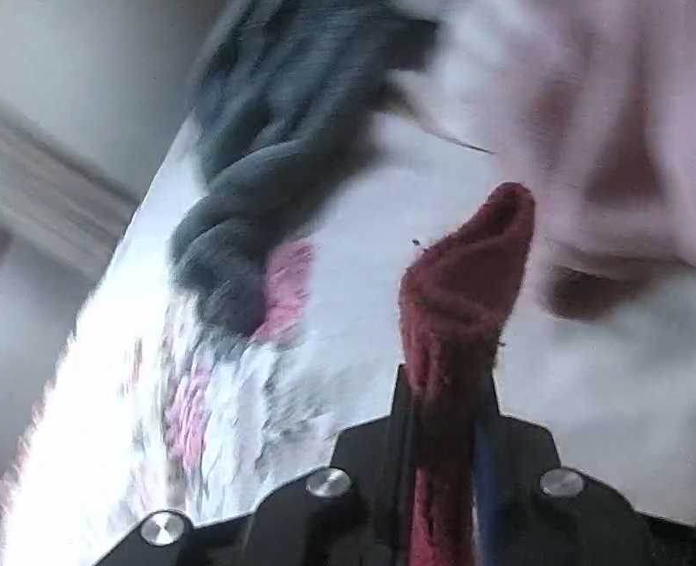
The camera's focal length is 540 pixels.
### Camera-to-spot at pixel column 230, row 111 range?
Maybe 593 mm.

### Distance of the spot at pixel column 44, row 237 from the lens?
Around 1552 mm.

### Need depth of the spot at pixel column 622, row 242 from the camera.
228 mm.

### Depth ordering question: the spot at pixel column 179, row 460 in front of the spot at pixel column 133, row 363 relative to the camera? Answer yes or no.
Yes.

